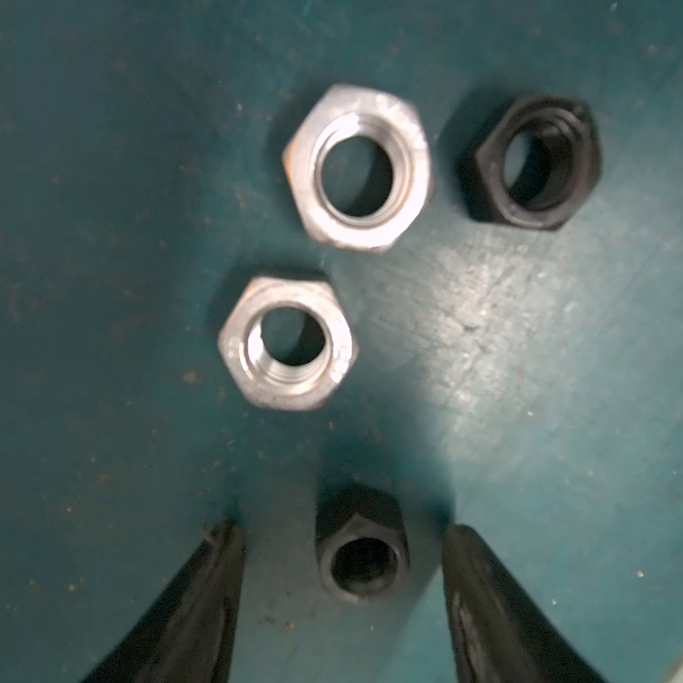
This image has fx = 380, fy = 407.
Query: I'd like to know the width of the black nut near x=363, y=558. Roughly is fine.
Result: Approx. 2cm.
Query: Estimate, in the real 3D scene, the distance from the silver nut near x=352, y=112 to the black nut near x=363, y=558. Roughly is fine.
Result: Approx. 9cm.
Query: Test: the silver nut near x=352, y=112 width greater than 1cm? Answer yes or no.
Result: Yes.
